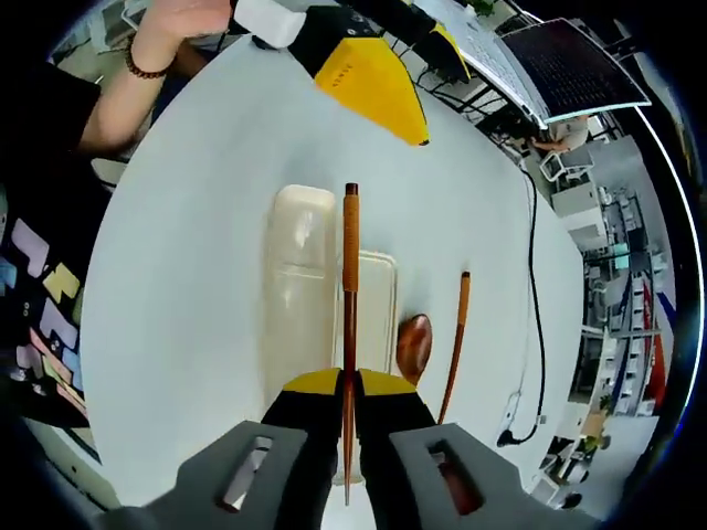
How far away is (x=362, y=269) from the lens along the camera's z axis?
0.203 meters

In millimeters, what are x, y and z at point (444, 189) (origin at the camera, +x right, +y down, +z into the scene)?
(116, -92, 260)

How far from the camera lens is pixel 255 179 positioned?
0.584 feet

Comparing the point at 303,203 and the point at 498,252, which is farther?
the point at 498,252

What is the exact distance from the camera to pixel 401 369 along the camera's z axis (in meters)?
0.200

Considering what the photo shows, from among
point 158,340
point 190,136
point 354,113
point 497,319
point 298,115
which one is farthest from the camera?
point 497,319

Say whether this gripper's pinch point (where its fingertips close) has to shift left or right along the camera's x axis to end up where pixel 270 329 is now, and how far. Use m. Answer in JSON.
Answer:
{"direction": "left", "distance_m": 0.073}

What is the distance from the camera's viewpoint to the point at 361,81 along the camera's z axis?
6.3cm

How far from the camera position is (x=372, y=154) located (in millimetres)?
226

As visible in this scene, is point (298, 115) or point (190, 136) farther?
point (298, 115)

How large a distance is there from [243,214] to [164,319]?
109mm

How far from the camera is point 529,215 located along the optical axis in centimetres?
35.8

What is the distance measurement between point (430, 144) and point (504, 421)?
463 millimetres

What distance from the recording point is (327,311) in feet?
0.611

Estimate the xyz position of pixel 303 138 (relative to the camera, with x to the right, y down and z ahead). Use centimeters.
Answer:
(-4.6, -12.2, 19.9)

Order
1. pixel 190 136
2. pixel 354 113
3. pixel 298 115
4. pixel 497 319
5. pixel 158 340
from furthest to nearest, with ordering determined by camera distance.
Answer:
pixel 497 319
pixel 354 113
pixel 298 115
pixel 190 136
pixel 158 340

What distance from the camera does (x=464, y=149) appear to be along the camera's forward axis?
0.295m

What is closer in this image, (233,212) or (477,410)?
(233,212)

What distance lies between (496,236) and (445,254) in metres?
0.122

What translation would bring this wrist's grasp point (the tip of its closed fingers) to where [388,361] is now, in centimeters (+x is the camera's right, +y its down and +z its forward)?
(2.3, 3.5, 7.2)

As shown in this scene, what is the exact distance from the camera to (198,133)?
160 mm

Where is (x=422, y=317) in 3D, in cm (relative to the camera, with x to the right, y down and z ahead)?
(6.5, 4.8, 20.1)

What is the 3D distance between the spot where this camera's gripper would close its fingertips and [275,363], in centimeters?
8.3

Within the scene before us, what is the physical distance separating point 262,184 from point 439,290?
202mm

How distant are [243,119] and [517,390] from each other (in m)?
0.553

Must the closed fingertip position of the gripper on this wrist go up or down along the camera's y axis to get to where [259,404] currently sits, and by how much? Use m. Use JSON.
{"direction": "down", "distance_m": 0.059}

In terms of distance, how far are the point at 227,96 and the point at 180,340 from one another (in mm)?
240
